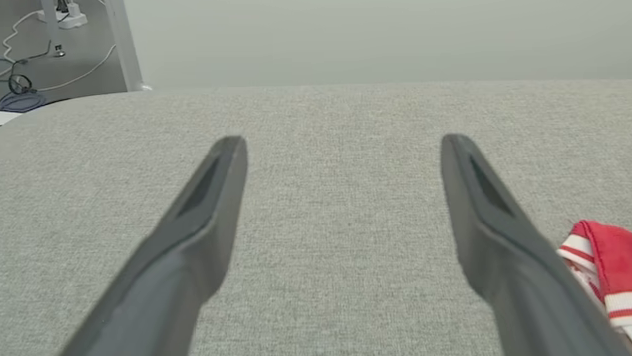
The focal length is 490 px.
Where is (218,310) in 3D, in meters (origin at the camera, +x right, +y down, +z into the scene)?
(-0.051, 0.068, 0.266)

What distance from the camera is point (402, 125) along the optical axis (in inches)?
15.74

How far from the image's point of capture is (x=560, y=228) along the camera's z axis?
11.51 inches

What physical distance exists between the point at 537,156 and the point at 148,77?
625 millimetres

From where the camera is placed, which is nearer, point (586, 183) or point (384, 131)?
point (586, 183)

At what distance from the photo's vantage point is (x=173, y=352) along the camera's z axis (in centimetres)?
7.2

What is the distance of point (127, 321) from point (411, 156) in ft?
1.020

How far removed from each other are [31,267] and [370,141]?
243 millimetres

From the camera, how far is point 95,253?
0.305 m

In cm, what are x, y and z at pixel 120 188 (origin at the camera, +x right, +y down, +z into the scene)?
(-14.0, 0.7, 35.5)

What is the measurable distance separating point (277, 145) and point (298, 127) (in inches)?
1.28

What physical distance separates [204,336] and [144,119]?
24.9 centimetres

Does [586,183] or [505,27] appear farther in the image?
[505,27]

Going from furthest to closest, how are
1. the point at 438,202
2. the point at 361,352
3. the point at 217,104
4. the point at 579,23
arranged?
the point at 579,23 → the point at 217,104 → the point at 438,202 → the point at 361,352

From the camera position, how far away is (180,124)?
16.82 inches

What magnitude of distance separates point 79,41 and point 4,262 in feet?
5.373

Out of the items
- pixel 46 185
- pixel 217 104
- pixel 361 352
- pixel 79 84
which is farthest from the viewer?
pixel 79 84

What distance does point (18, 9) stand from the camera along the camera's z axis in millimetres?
2071

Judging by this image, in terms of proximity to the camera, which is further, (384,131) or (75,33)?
(75,33)

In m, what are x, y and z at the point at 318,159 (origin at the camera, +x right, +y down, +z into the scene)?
(0.002, -0.015, 0.364)

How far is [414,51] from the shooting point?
0.714 metres

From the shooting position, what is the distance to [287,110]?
43.7 cm

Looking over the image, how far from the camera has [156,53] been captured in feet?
2.463
